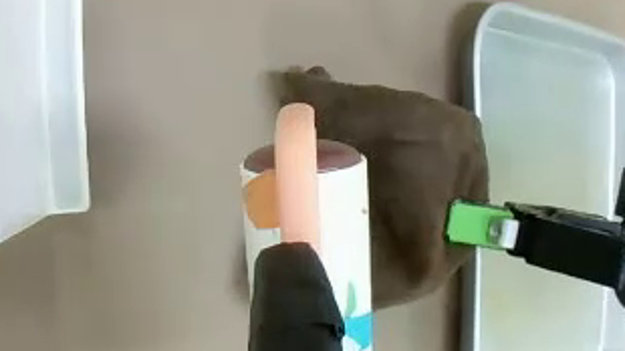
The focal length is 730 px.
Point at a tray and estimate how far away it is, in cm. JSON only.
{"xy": [553, 93], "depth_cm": 62.0}
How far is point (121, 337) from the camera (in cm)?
36.6
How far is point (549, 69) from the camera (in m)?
0.611
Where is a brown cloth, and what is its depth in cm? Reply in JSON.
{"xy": [418, 142], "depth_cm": 39.4}
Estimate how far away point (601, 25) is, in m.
0.680
